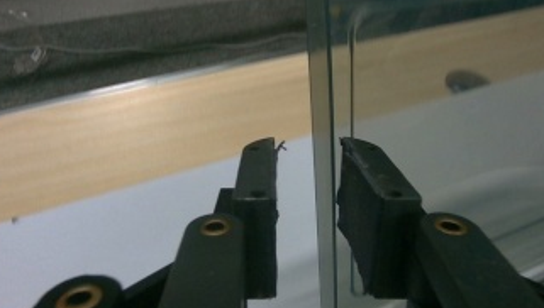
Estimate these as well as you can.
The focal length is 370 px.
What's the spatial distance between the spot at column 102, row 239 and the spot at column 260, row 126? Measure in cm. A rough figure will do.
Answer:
13
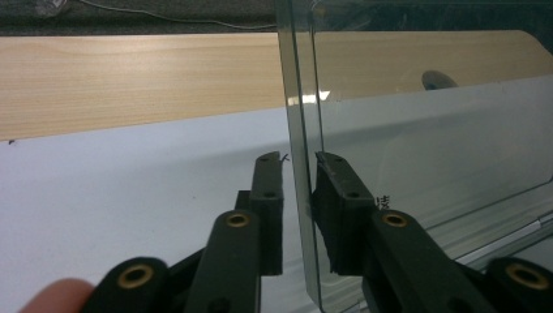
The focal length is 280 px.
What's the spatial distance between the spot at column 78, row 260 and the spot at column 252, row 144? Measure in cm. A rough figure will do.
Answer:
11
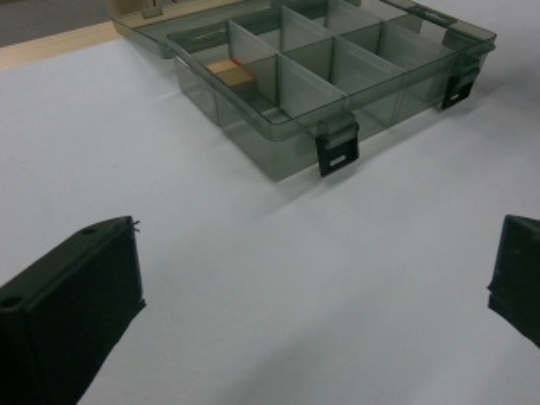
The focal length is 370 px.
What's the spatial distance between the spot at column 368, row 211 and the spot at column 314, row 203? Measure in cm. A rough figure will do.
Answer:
3
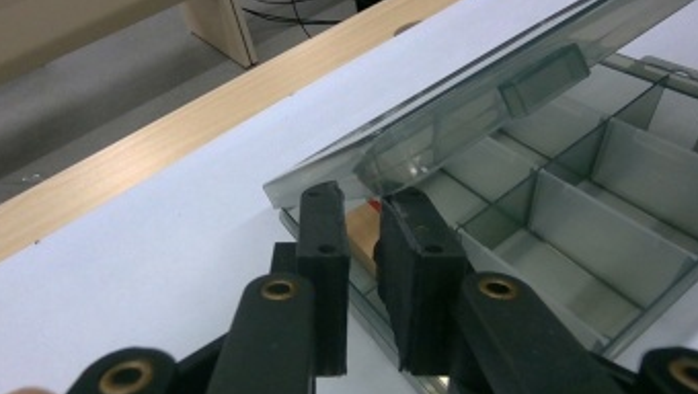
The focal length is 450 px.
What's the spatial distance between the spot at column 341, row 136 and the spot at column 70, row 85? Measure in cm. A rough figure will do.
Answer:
207
